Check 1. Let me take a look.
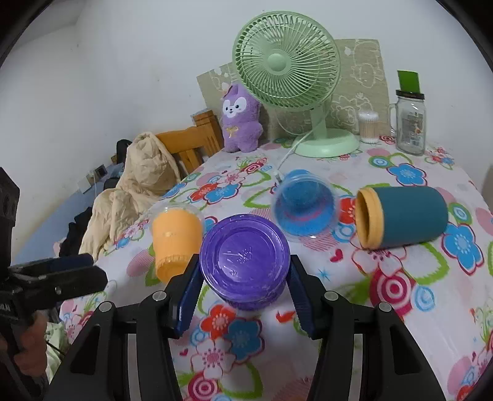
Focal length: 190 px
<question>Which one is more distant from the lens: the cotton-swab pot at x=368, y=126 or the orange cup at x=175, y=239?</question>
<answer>The cotton-swab pot.</answer>
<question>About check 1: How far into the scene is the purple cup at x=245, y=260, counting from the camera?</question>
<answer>10.6 cm.</answer>
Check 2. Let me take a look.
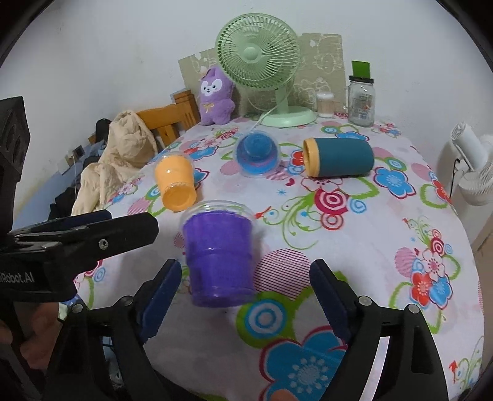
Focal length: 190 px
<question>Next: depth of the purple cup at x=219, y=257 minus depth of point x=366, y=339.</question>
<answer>9.6 cm.</answer>
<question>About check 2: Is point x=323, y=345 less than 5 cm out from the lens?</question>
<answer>No.</answer>
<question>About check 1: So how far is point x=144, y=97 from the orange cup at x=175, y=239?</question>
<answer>85.1 cm.</answer>
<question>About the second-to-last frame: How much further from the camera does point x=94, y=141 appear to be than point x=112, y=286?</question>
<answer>87.6 cm.</answer>
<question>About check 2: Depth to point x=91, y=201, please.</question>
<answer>46.5 cm.</answer>
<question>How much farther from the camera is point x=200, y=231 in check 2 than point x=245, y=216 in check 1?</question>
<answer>3.6 cm.</answer>
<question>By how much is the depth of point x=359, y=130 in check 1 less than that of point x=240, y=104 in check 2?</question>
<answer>23.8 cm.</answer>
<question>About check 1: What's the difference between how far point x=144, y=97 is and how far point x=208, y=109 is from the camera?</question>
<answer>9.0 cm.</answer>
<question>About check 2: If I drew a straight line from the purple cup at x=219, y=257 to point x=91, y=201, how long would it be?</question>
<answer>58.1 cm.</answer>
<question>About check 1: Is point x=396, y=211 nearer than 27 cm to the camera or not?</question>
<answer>Yes.</answer>
